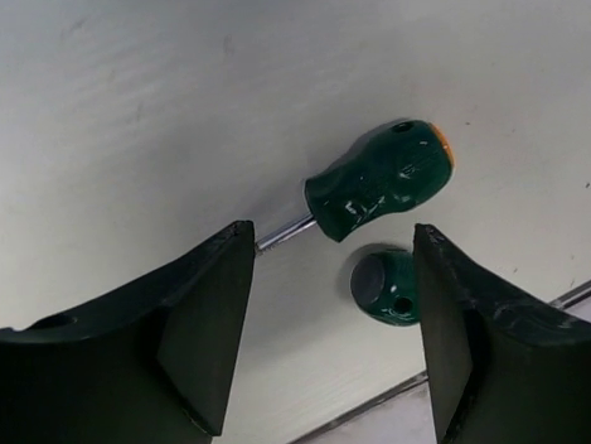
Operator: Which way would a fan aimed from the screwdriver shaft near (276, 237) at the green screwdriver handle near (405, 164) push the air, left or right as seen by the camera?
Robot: Right.
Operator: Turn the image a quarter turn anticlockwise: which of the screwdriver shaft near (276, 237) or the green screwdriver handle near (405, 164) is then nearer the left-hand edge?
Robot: The green screwdriver handle.
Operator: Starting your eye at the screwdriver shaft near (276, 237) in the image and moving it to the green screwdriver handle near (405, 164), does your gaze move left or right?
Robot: Right.
